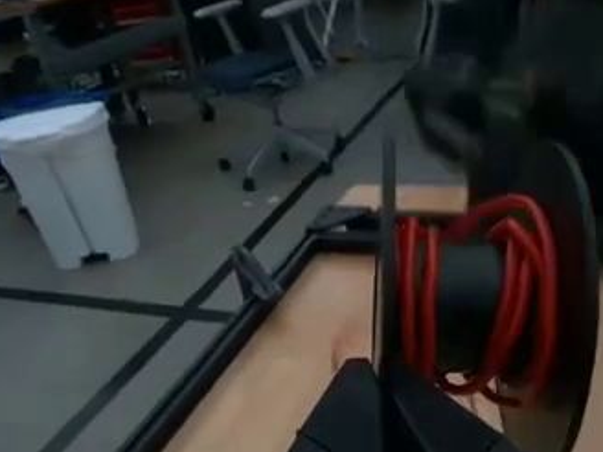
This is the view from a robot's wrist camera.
Prompt: Would a person carrying the red coil over to the white bin near (50, 144) have to move it toward the right or the left side of the photo?
Response: Left

Prompt: Does the white bin near (50, 144) have to move farther from or closer to the camera to get to the red coil?
Response: Closer

Prompt: To get to the white bin near (50, 144), does the red coil need to travel up or down in the frame?
Response: Up

Prompt: Is the white bin near (50, 144) thinner than 200 mm across? (Y/N)
Response: N

